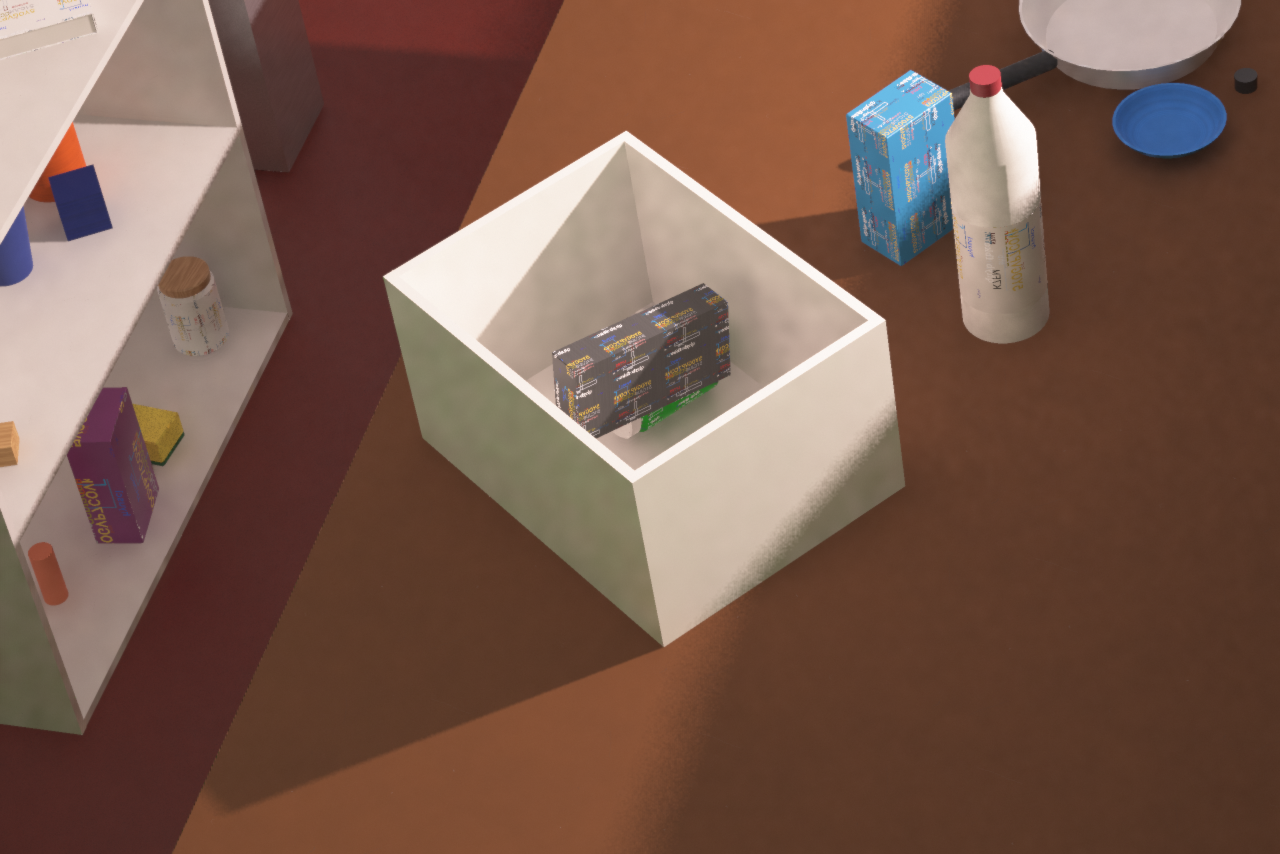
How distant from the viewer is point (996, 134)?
3534 mm

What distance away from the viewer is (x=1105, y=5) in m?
4.064

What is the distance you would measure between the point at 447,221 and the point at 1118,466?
160.8cm

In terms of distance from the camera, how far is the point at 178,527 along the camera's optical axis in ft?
15.043

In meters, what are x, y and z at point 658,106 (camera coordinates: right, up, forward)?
(0.020, 0.353, 4.048)

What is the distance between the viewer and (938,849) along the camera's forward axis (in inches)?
127.91

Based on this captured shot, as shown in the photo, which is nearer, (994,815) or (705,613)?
(994,815)

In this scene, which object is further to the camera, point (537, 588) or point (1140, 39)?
point (1140, 39)

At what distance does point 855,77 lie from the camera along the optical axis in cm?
403.8

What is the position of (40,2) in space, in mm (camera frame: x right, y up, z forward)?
(-698, 494, 4286)

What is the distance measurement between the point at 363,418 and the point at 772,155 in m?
0.934

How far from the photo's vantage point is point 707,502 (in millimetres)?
3398

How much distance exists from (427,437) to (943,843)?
75.1 centimetres

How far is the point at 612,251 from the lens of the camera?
3.737 metres

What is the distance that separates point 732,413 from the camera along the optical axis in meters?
3.363

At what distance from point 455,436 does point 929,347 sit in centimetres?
48.9

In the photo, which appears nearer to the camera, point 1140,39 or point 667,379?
point 667,379
